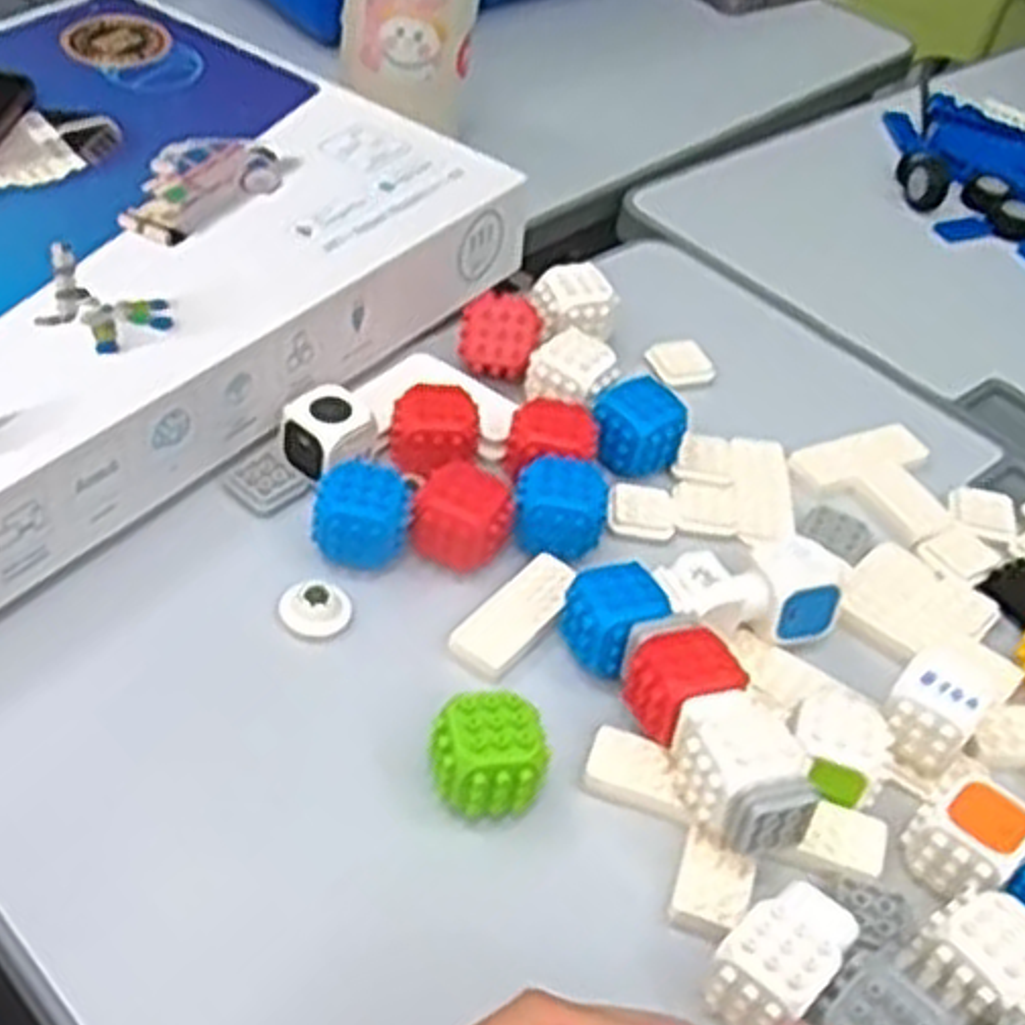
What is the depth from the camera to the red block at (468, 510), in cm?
53.7
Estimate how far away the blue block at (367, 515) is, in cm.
53.6
